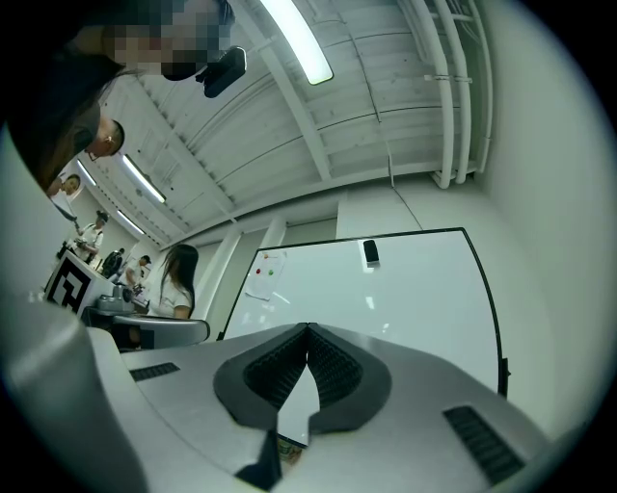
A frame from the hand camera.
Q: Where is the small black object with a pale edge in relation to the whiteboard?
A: It is on the whiteboard, near its top edge.
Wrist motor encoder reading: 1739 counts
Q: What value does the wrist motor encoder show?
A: The wrist motor encoder shows 1739 counts.
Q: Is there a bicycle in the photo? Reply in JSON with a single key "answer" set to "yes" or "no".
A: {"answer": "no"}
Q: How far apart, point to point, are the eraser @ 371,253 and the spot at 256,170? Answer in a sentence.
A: It's about 182.6 cm.
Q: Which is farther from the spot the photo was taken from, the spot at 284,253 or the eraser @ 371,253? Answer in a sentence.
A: The spot at 284,253, it's more distant.
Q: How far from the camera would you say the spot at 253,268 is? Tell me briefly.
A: Looks like 90.0 cm.
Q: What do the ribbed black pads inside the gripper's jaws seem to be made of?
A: They seem to be made of rubber or a similar soft plastic.
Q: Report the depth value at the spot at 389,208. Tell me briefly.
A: Roughly 118.5 cm from the viewpoint.
